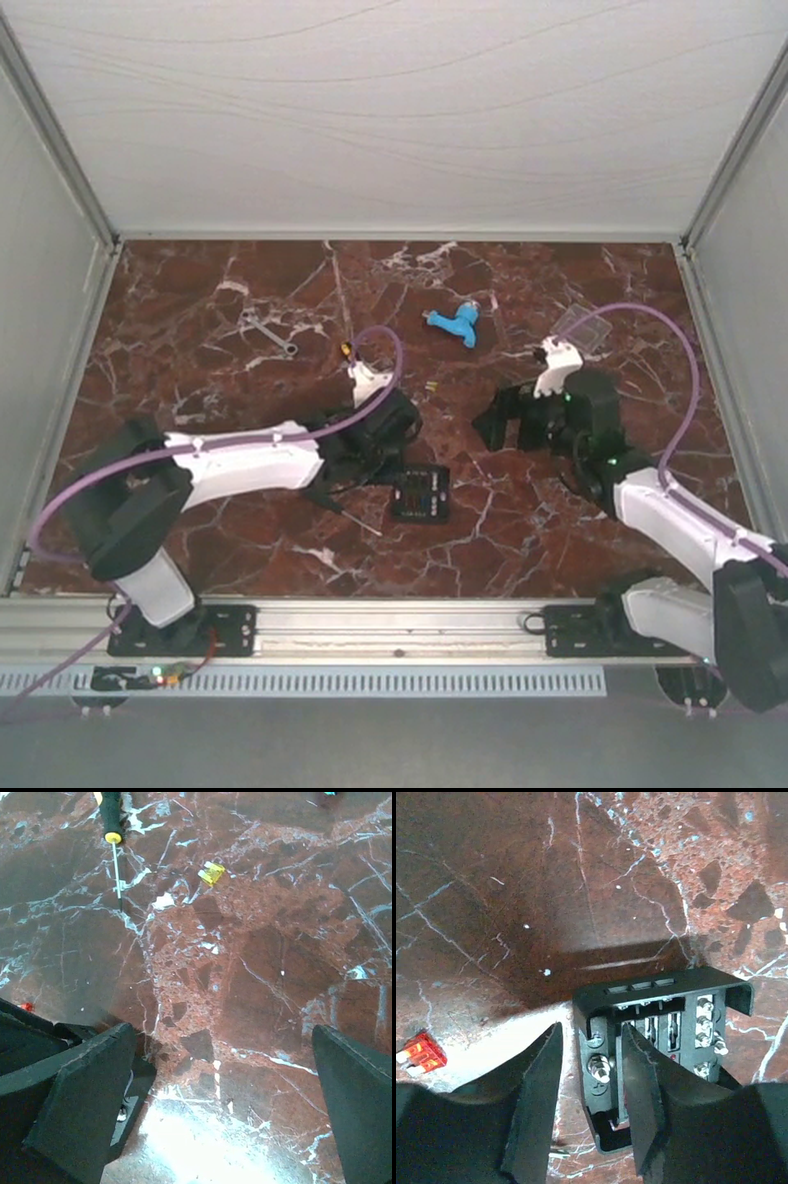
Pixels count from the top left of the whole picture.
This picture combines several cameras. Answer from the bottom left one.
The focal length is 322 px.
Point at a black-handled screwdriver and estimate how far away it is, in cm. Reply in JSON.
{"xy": [111, 816], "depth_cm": 29.9}
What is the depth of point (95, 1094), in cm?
10.1
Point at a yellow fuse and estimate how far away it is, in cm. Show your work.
Location: (212, 873)
Opposite edges: (204, 880), (218, 864)
Apparent span = √((218 − 204)² + (880 − 864)²) = 21 px
True span ≈ 1.7 cm
Distance from the camera = focal length × true span / apparent span = 322 × 1.7 / 21 = 26.1 cm
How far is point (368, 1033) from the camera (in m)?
0.208
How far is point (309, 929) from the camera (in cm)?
23.3
